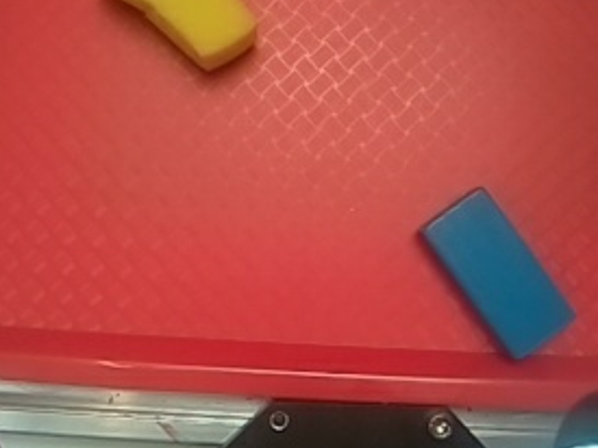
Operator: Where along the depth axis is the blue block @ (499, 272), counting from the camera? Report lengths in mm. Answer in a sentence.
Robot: From the viewpoint of this photo, the blue block @ (499, 272) is 275 millimetres away.
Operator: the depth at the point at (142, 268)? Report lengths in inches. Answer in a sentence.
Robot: The point at (142, 268) sits 11.4 inches from the camera.
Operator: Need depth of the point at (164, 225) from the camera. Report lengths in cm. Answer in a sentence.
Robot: From the viewpoint of this photo, the point at (164, 225) is 29.0 centimetres away.
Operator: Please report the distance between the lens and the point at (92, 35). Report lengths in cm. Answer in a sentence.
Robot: The camera sees the point at (92, 35) at a depth of 29.1 centimetres.
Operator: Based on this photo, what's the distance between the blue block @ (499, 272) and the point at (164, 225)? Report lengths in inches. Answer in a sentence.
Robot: The Euclidean distance from the blue block @ (499, 272) to the point at (164, 225) measures 5.2 inches.
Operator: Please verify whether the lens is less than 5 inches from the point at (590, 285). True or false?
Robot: false
